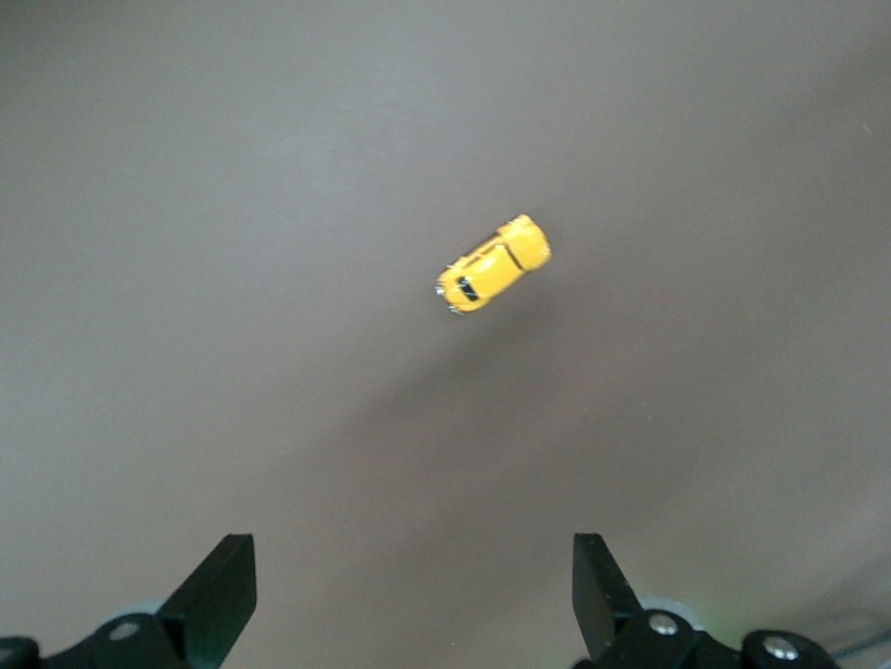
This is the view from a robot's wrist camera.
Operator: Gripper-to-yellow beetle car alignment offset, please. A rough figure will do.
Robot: 2in right, 4in up
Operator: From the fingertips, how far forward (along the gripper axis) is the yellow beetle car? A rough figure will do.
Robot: approximately 13in
